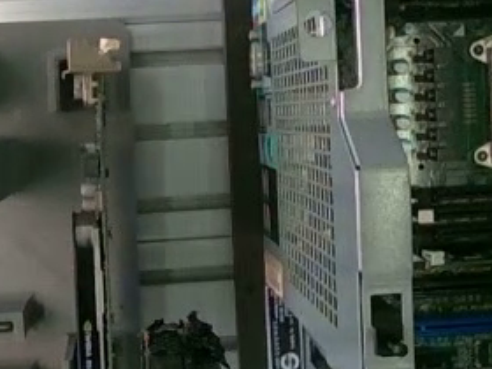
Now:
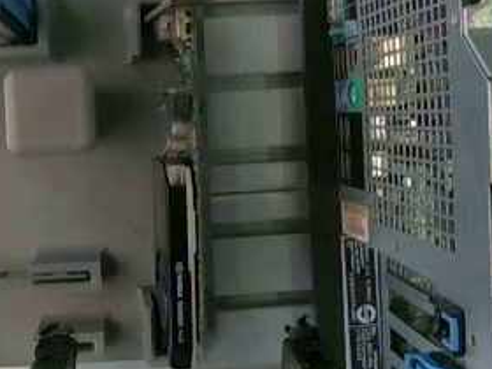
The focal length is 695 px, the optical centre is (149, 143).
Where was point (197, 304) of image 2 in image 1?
[106, 362]
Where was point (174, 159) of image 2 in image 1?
[85, 219]
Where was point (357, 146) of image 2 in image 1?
[274, 202]
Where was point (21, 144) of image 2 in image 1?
out of view
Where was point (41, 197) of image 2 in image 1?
out of view
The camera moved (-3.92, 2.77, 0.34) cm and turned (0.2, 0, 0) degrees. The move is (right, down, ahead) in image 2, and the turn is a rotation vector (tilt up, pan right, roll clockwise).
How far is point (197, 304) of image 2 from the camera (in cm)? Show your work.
In image 1: (106, 362)
Lens distortion: small
Without the rotation = (106, 362) rotated by (-0.2, 0, 0) degrees = (106, 365)
Disparity in x = 106 − 197 = -91 px
Pixels from centre = 106 − 149 = -43 px
Depth = (focal length × move right − pixels from centre × move ahead) ÷ disparity = (695 × (-3.92) − (-43) × 0.34) ÷ (-91) = (-2724.4 − (-14.62)) ÷ (-91) = -2709.78 ÷ (-91) = 29.8 cm
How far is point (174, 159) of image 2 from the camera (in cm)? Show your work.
In image 1: (85, 219)
Lens distortion: small
Without the rotation = (85, 219) rotated by (-0.2, 0, 0) degrees = (85, 221)
Disparity in x = 85 − 174 = -89 px
Pixels from centre = 85 − 149 = -64 px
Depth = (focal length × move right − pixels from centre × move ahead) ÷ disparity = (695 × (-3.92) − (-64) × 0.34) ÷ (-89) = (-2724.4 − (-21.76)) ÷ (-89) = -2702.64 ÷ (-89) = 30.4 cm
